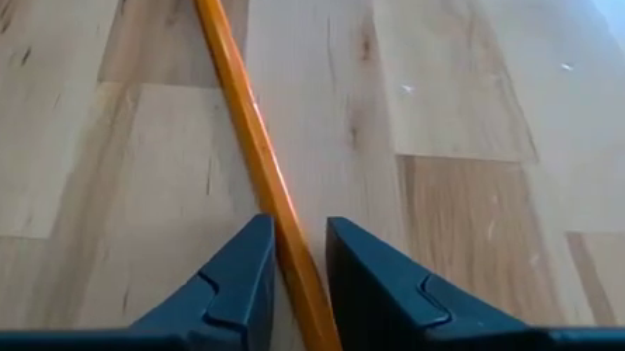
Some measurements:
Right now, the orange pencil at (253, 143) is 2.8 cm from the gripper tips.
